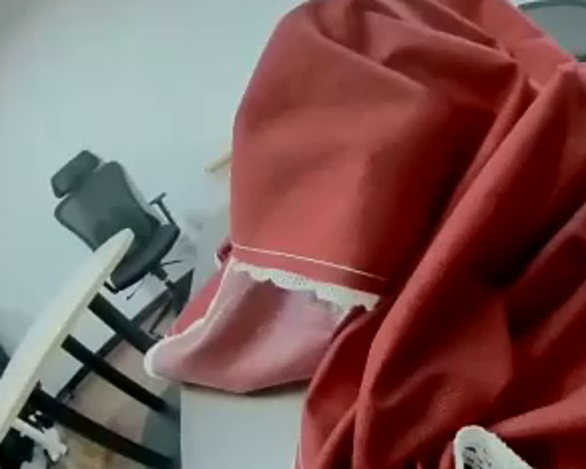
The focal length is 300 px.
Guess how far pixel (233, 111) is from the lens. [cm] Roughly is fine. Pixel (233, 111) sits about 226 centimeters away.
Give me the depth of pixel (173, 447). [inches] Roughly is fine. That's 50 inches.
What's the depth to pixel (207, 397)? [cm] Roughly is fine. 22 centimeters from the camera.
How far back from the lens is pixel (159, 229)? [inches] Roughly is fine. It's about 87 inches away.
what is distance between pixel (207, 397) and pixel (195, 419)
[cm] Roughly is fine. 2 centimeters or so.
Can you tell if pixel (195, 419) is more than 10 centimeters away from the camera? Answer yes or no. yes
